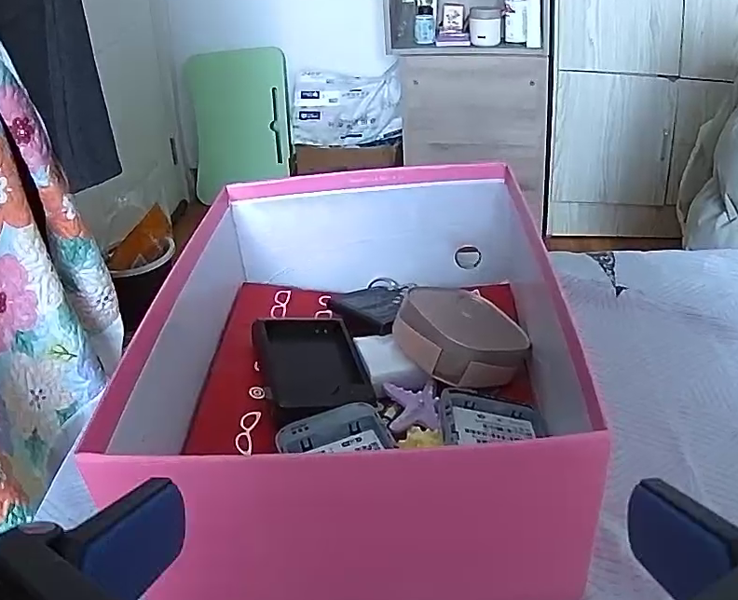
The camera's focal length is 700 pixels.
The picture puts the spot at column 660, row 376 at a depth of 0.42m.
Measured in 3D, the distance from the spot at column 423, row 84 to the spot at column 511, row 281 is 1.67m.
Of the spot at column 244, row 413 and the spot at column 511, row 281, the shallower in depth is the spot at column 244, row 413.
